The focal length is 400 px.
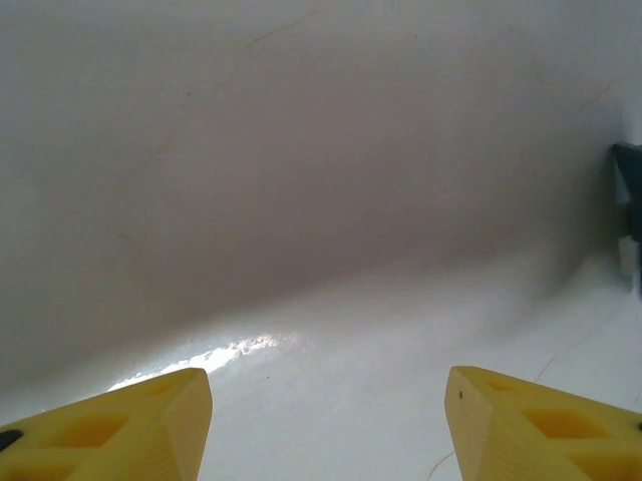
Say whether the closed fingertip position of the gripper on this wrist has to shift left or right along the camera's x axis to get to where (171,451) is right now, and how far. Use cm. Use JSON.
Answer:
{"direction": "left", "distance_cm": 2.9}

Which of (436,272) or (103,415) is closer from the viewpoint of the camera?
(103,415)

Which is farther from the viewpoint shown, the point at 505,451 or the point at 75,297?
the point at 75,297

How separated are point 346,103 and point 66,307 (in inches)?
4.06

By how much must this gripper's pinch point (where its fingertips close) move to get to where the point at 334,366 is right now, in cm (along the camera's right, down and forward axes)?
(0.3, 1.2, 5.3)

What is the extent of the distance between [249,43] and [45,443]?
0.349 ft

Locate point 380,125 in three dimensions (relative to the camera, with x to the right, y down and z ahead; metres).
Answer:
(0.021, -0.041, 0.141)

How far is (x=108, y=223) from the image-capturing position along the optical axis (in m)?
0.104

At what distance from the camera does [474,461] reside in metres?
0.077

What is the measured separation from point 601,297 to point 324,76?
0.700 ft

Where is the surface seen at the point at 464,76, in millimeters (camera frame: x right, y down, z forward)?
(57, -65, 156)

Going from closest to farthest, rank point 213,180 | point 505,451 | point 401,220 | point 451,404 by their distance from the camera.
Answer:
point 505,451
point 451,404
point 213,180
point 401,220

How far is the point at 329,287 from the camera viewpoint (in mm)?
140

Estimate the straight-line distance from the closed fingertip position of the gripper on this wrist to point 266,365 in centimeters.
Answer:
4.5

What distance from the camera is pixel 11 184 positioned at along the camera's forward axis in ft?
0.305

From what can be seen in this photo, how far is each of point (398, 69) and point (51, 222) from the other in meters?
0.119

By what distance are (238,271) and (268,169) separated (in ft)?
0.108

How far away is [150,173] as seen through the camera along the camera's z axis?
0.107m

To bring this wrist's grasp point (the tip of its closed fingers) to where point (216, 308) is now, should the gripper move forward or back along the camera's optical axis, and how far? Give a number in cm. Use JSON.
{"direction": "forward", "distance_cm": 2.8}

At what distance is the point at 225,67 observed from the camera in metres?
0.112

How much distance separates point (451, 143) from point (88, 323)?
0.460ft

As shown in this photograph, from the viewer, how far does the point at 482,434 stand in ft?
0.242

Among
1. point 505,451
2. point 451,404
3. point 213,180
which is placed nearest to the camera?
point 505,451

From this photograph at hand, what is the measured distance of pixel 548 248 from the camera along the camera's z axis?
199 mm

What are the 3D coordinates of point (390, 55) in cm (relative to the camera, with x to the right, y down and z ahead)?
(2.4, -6.5, 13.8)

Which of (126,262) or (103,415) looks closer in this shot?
(103,415)

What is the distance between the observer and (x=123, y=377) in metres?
0.112
